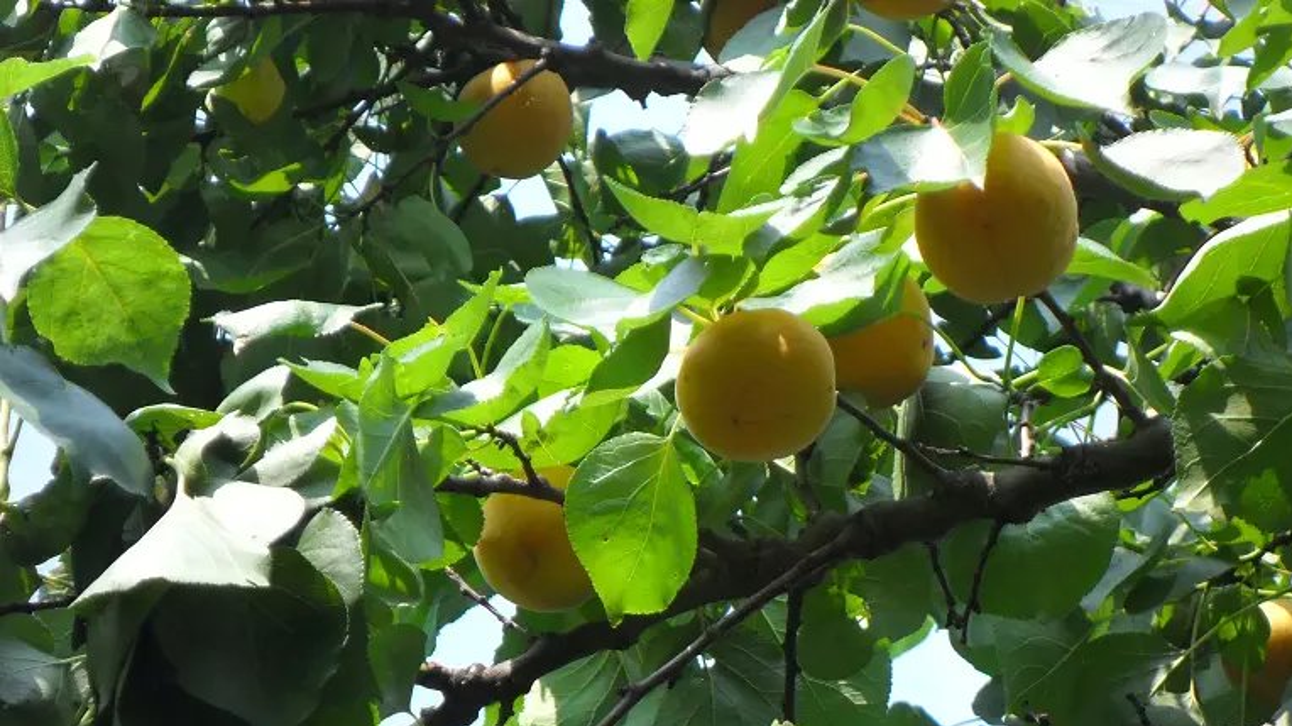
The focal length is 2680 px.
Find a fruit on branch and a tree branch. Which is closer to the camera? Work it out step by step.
Fruit on branch: pixel (1001, 225), depth ≈ 75.8 cm
Tree branch: pixel (778, 555), depth ≈ 94.0 cm
Depths: 75.8 < 94.0
Closer to the camera: fruit on branch
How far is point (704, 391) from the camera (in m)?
0.761
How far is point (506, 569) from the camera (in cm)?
89.3
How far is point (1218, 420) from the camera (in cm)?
81.7
